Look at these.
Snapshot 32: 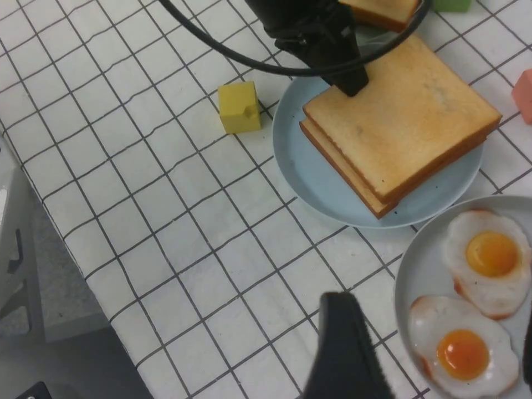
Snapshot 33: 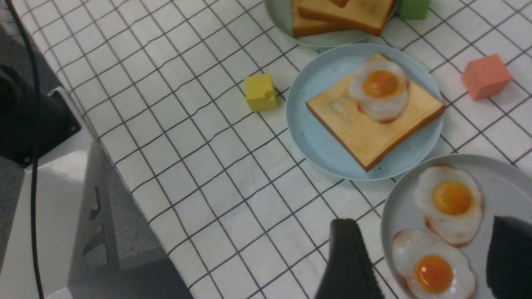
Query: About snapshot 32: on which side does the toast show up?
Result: Right.
